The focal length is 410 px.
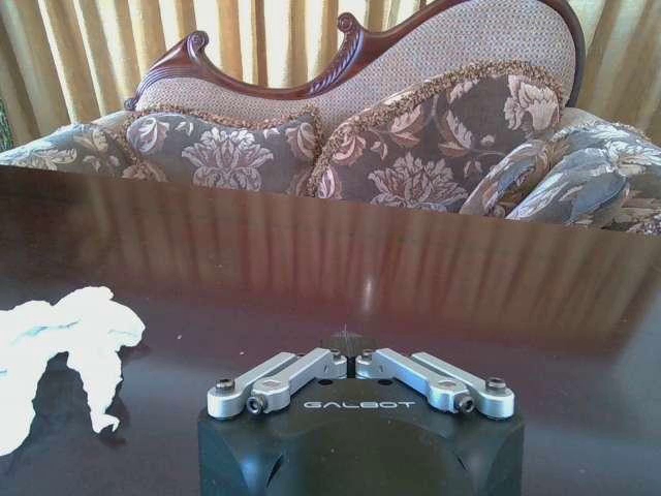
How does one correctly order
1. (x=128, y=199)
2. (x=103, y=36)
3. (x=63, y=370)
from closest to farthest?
(x=63, y=370) → (x=128, y=199) → (x=103, y=36)

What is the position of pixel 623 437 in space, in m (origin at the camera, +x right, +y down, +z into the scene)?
(0.154, 0.097, 0.208)

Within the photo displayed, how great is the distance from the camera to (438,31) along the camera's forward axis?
4.359 ft

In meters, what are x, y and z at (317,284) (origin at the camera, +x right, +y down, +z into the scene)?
(-0.007, 0.026, 0.306)

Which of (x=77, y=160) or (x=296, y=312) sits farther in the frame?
(x=77, y=160)

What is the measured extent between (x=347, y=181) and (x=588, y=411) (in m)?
1.118

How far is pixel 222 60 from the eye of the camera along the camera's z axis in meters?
2.007

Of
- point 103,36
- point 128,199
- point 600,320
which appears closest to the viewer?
point 600,320

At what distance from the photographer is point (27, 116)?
233.6cm

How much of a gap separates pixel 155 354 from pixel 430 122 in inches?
45.87

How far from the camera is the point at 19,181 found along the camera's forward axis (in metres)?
0.460

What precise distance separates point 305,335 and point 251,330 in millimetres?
35

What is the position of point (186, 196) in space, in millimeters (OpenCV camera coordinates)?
(-151, -58, 435)

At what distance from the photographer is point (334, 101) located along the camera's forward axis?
1478 mm

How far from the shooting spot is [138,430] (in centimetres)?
20.1

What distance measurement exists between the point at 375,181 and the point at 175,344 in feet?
3.586

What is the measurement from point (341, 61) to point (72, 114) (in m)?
1.675

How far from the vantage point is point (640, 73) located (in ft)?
5.783

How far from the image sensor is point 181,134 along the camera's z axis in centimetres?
138.1

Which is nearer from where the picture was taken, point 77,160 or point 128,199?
point 128,199

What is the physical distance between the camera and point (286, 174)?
1.392 metres

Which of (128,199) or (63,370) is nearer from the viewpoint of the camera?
(63,370)

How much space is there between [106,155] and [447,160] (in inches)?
43.99
